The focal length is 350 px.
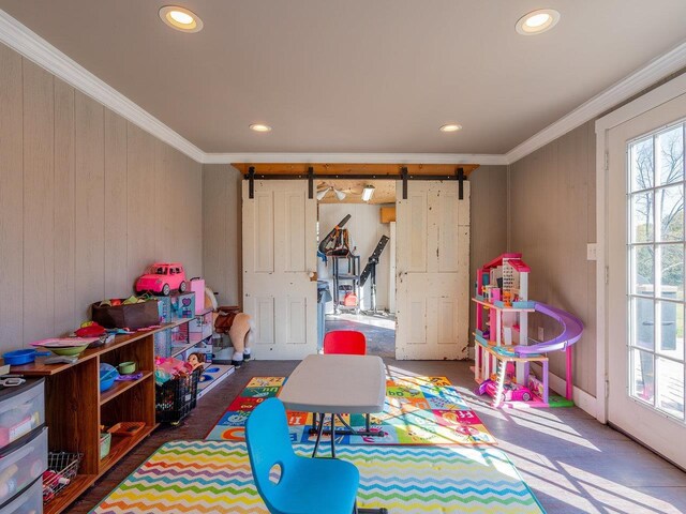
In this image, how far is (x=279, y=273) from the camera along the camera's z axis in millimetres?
4453

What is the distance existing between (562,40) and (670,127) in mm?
958

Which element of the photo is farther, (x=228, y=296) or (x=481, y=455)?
(x=228, y=296)

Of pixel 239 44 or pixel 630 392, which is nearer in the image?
pixel 239 44

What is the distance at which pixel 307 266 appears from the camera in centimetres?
445

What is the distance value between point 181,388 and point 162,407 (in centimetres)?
19

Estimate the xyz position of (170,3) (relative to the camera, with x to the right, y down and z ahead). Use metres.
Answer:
(-0.85, -1.25, 1.73)

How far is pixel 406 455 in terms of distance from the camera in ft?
7.70

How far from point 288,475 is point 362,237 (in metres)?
6.82

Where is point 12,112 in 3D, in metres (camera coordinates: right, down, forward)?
(-1.82, -0.79, 1.94)

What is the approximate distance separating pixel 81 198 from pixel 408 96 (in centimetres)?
250

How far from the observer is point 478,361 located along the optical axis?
3.76 meters

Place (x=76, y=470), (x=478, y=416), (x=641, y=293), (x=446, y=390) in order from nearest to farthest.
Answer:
(x=76, y=470)
(x=641, y=293)
(x=478, y=416)
(x=446, y=390)

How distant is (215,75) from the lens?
2.42m

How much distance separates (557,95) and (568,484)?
2.71m

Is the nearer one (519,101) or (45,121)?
(45,121)

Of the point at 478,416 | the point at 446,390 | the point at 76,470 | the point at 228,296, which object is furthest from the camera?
the point at 228,296

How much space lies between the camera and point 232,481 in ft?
6.84

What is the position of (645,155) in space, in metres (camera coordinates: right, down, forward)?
(2.11, -0.71, 2.45)

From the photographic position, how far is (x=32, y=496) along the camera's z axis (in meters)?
1.61

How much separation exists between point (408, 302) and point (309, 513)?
3363mm

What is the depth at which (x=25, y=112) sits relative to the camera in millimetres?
2021

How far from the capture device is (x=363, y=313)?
7.81 metres
